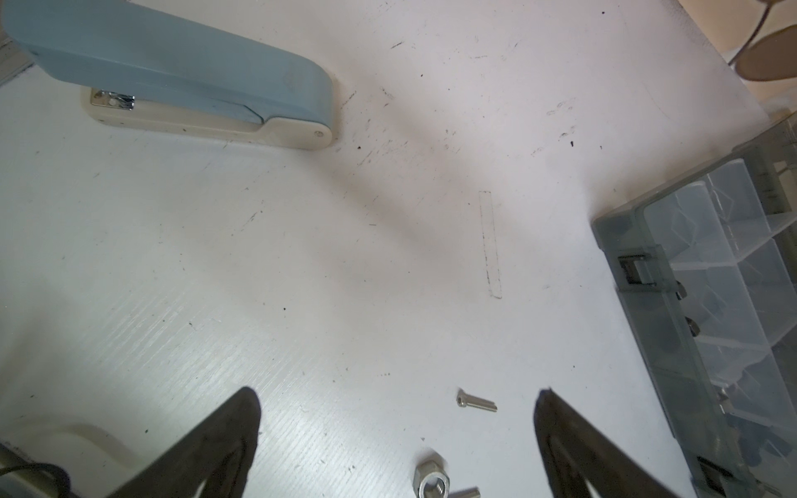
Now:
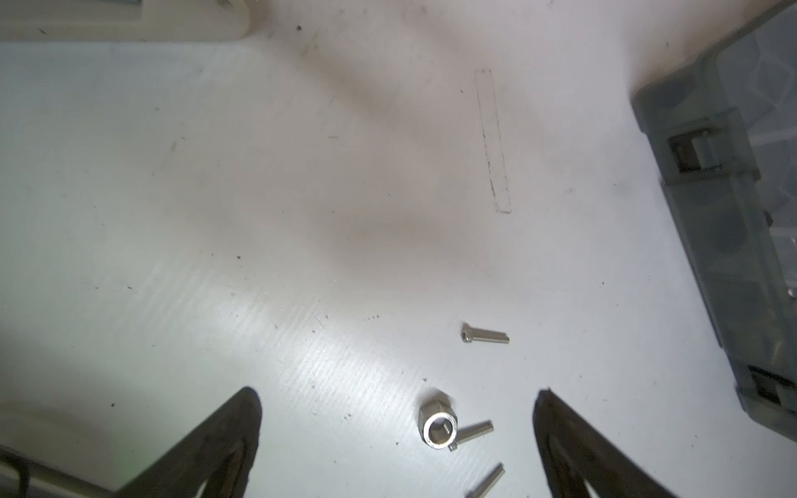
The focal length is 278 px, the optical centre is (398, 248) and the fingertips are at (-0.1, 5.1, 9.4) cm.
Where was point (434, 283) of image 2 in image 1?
[437, 350]
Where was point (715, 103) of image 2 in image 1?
[646, 239]
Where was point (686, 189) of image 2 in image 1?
[634, 297]
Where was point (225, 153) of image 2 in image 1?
[290, 226]
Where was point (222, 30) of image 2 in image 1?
[309, 144]
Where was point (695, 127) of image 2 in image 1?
[635, 253]
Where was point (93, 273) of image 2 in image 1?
[164, 308]
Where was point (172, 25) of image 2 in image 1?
[275, 137]
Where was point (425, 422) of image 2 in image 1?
[421, 481]
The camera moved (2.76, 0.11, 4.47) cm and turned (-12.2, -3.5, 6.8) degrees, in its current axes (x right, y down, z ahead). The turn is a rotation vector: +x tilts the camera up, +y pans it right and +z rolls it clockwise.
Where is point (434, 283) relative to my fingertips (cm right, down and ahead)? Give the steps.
Match in image 1: (437, 350)
Lens distortion: small
Corrected for the turn = (437, 350) rotated by (12.2, 3.5, -6.8) degrees = (460, 282)
Shift in x = 460 - 434 = 26 px
Pixels from centre = 460 - 398 = 62 px
Depth = (focal length · move right - pixels from centre · move ahead) / shift = (278 · 2.76 - 62 · 4.47) / 26 = (767.28 - 277.14) / 26 = 490.14 / 26 = 18.9 cm
Right of the camera ≈ 2.5 cm
Down from the camera ≈ 2.2 cm
Offset = (right, down, depth) - fingertips = (2.5, 2.2, 18.9) - (-0.1, 5.1, 9.4) = (2.6, -2.9, 9.5) cm
Is that point where the fingertips would close? no
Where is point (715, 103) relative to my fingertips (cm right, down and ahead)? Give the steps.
Match in image 1: (646, 239)
Lens distortion: small, but non-square pixels can throw off triangulation
Depth by eye ≈ 16.4 cm
Right of the camera ≈ 18.8 cm
Down from the camera ≈ -8.0 cm
Offset = (right, down, depth) - fingertips = (18.8, -8.0, 16.4) - (-0.1, 5.1, 9.4) = (18.9, -13.1, 7.0) cm
Is that point where the fingertips would close? no
